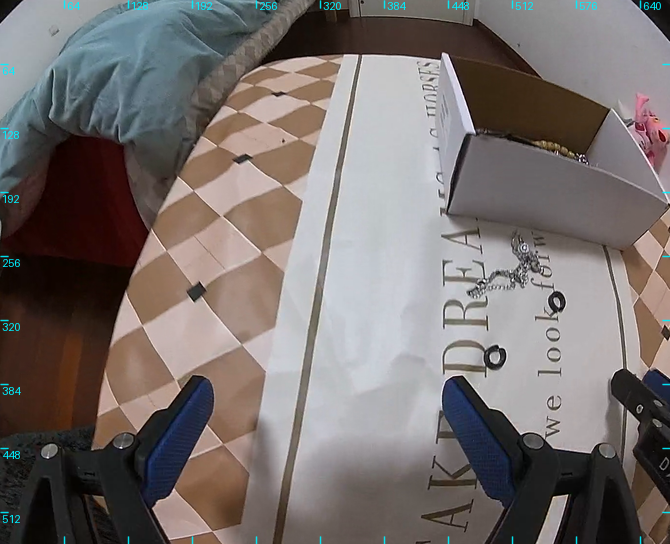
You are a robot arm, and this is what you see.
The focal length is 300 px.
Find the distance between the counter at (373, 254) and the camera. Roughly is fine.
0.18 m
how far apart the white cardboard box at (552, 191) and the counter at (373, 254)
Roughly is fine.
0.13 m
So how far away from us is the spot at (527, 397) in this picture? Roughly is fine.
0.13 m
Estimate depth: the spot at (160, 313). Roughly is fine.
0.18 m
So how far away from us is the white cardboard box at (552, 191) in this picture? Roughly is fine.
0.15 m
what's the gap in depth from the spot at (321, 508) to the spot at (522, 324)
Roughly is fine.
0.03 m
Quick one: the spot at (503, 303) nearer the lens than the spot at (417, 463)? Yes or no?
No
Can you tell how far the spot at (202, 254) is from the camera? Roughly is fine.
0.20 m
